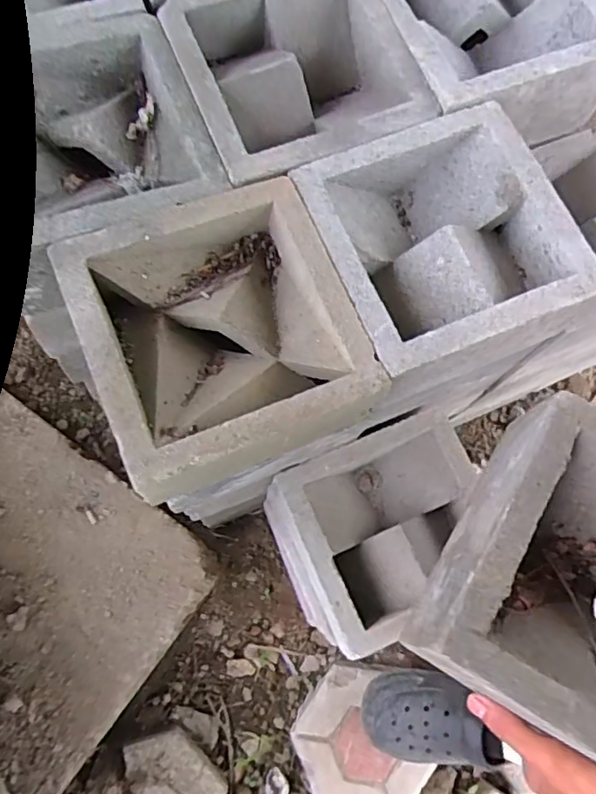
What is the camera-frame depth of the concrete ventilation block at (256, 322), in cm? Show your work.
Edges: (174, 209), (271, 461)
Physical span across the view ≈ 21.0 cm
Span in the image = √((271 - 174)² + (461 - 209)²) = 270 px
Focal length ≈ 580 px
Depth = focal length × physical span / span in the image = 580 × 21.0 / 270 = 45.1 cm
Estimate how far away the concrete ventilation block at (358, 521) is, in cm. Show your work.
Edges: (280, 556), (477, 471)
Physical span across the view ≈ 22.9 cm
Span in the image = √((477 - 280)² + (556 - 471)²) = 215 px
Depth = focal length × physical span / span in the image = 580 × 22.9 / 215 = 61.8 cm
